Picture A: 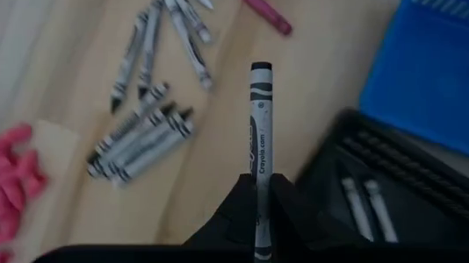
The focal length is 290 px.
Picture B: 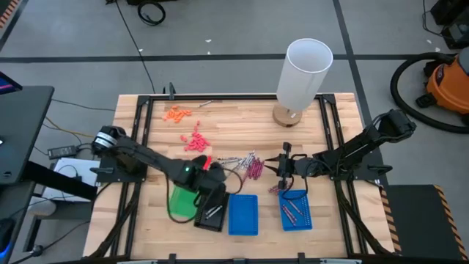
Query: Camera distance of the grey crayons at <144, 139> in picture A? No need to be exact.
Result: 0.22 m
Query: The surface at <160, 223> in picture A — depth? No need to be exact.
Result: 0.23 m
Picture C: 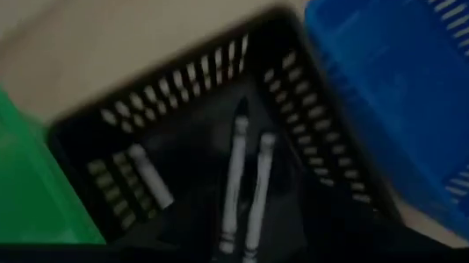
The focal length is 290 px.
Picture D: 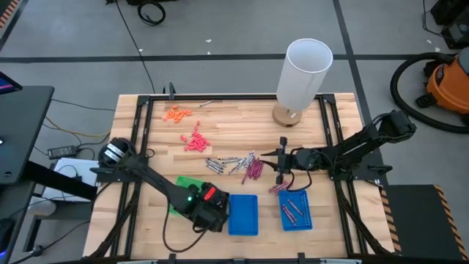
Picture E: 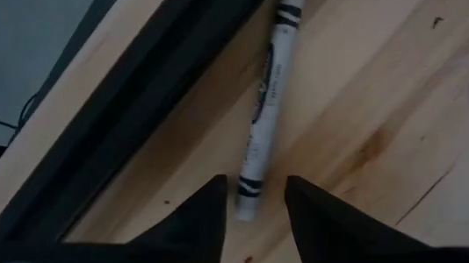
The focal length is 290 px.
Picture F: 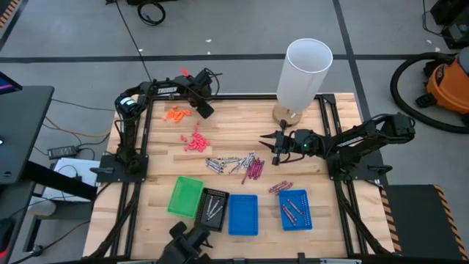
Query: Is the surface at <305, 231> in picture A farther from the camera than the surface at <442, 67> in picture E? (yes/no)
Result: no
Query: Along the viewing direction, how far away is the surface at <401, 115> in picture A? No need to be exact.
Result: 0.21 m
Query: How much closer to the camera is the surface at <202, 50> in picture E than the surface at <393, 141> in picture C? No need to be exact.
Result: 0.04 m
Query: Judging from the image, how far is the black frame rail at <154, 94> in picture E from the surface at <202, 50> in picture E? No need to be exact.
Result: 0.02 m
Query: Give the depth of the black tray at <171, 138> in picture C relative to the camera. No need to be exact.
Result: 0.16 m
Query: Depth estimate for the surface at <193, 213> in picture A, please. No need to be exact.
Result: 0.22 m
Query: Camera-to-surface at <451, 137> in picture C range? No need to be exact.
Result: 0.19 m
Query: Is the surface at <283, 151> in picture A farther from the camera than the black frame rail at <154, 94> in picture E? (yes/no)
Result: yes
